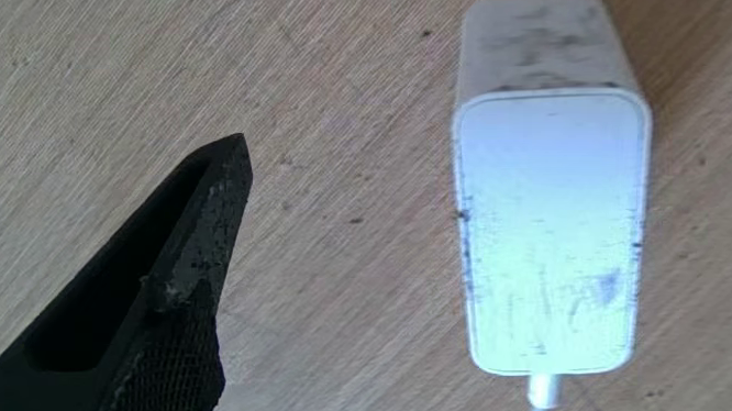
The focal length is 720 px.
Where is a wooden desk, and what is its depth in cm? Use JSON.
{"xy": [87, 7], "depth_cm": 15.8}
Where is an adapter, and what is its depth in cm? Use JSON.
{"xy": [553, 228], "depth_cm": 11.1}
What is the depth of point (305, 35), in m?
0.16
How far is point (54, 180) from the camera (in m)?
0.17
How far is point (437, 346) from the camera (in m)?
0.17
